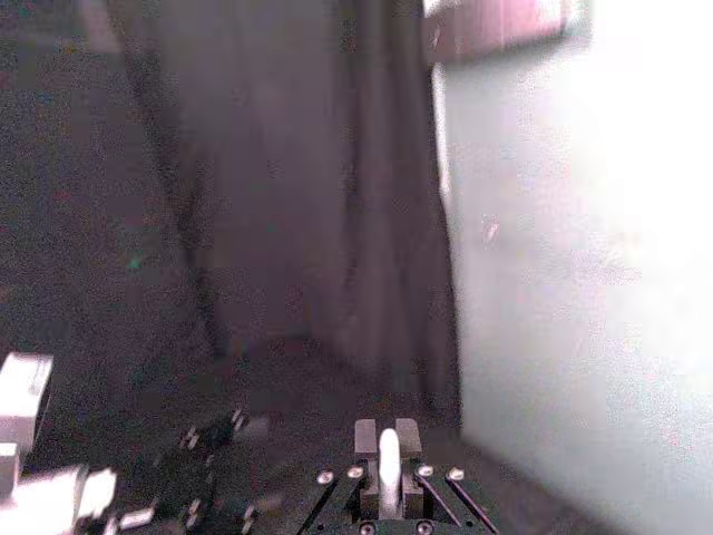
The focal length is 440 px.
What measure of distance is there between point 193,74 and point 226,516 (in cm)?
63.7

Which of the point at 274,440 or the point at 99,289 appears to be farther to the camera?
the point at 99,289

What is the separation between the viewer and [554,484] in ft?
2.750

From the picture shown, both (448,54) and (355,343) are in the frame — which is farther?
(355,343)

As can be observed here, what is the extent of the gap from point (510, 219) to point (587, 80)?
0.794 ft

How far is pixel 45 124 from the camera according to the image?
62.2 cm

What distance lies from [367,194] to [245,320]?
13.27 inches

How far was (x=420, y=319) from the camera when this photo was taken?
0.909 meters

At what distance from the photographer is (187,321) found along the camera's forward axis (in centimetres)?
79.1

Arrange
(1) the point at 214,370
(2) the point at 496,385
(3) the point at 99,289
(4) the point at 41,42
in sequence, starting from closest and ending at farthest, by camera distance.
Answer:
(4) the point at 41,42
(3) the point at 99,289
(1) the point at 214,370
(2) the point at 496,385

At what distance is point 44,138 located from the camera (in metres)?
0.625

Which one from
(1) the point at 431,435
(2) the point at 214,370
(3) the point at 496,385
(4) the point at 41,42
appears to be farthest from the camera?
(3) the point at 496,385

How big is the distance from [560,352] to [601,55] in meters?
0.463

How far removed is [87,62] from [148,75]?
81 mm

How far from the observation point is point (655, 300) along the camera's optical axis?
605mm

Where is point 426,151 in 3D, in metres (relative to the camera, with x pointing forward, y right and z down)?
(0.816, 0.130, -0.218)

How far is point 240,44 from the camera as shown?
71.2 centimetres

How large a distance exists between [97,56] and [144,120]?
103mm

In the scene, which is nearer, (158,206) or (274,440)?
(274,440)

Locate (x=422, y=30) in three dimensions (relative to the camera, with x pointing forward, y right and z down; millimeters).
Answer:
(760, 116, -414)

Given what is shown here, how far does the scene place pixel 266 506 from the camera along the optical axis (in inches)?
14.07

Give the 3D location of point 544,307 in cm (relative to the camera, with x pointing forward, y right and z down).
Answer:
(75.4, 32.5, 6.7)

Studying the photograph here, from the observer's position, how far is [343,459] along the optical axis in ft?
1.761
